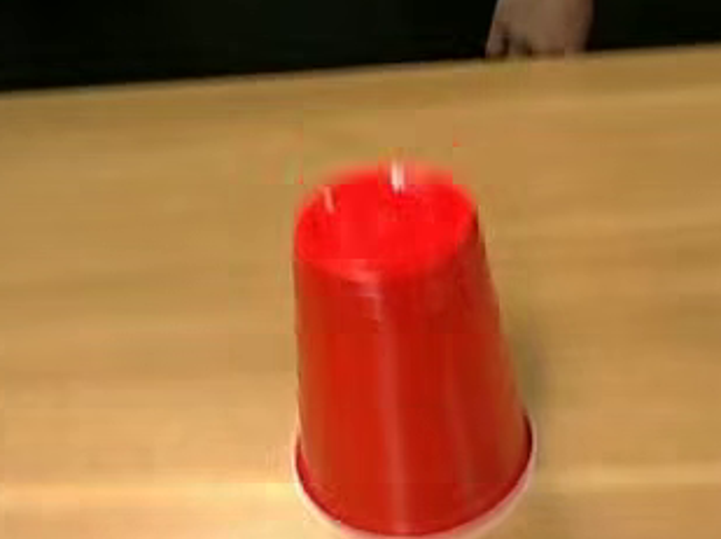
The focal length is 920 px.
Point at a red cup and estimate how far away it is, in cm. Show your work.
Location: (416, 437)
Edges: (300, 358), (508, 355)
Size in the image = sqrt((508 - 300)^2 + (358 - 355)^2) = 208 px
True size ≈ 7.4 cm
Depth = focal length * true size / size in the image = 920 * 7.4 / 208 = 32.7 cm
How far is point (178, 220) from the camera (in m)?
0.514
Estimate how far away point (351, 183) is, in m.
0.329
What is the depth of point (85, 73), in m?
0.801
